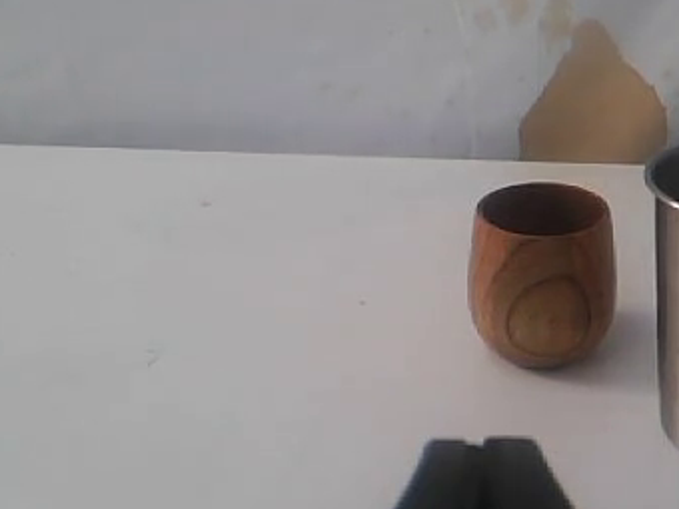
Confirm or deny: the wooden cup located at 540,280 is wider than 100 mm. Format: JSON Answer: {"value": false}
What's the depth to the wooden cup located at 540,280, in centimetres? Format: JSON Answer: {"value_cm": 46.0}
